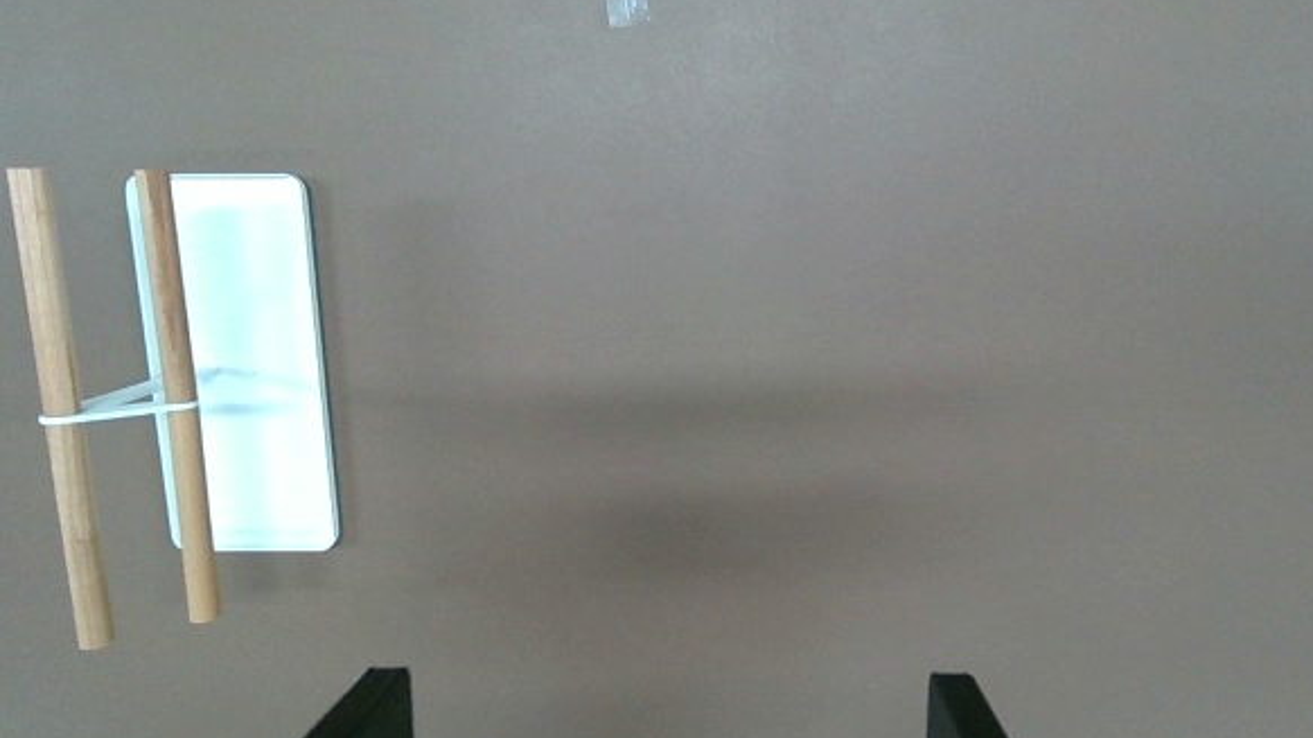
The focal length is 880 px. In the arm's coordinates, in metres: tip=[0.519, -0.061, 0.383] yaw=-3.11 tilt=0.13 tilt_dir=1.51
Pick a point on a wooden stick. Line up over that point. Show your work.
Wooden stick: pixel (32, 204)
Where the gripper would land: (719, 323)
Offset right in the picture ≈ -0.314 m
Offset up in the picture ≈ 0.088 m
Picture right, in the arm's axes = (cos(yaw), sin(yaw)) = (cos(-3.11), sin(-3.11)) = (-1.000, -0.032)
Picture up, in the arm's axes = (-sin(yaw), cos(yaw)) = (0.032, -1.000)
Move = offset right × picture right + offset up × picture up = -0.314 × (-1.000, -0.032) + 0.088 × (0.032, -1.000) = (0.317, -0.078) m
New position = tip + move = (0.519, -0.061) + (0.317, -0.078) = (0.836, -0.139) m
Length of the move = √(0.317² + (-0.078)²) = 0.326 m
Lined up to begin with (within 0.02 m)? 0.326 ≥ 0.02, so no
